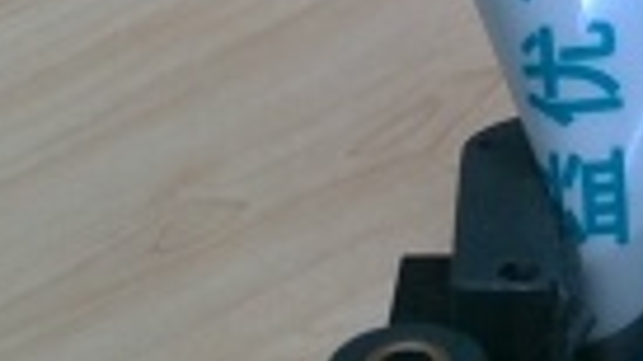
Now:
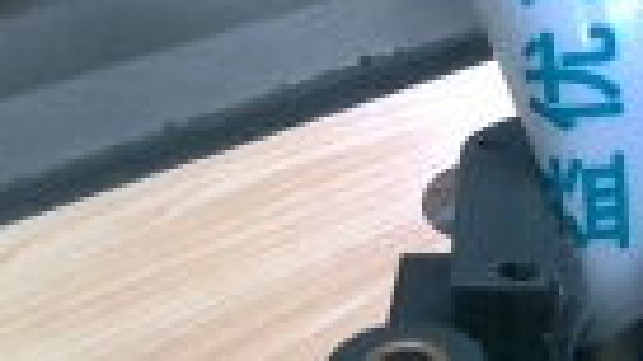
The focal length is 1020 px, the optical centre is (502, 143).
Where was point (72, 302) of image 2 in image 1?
out of view
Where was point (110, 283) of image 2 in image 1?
out of view
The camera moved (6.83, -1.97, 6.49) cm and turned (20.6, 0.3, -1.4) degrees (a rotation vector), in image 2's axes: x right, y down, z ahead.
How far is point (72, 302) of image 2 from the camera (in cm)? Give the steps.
Match in image 1: out of view, so can't triangulate
Estimated depth ≈ 36.1 cm
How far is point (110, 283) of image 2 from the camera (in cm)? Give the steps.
Match in image 1: out of view, so can't triangulate
Estimated depth ≈ 36.8 cm
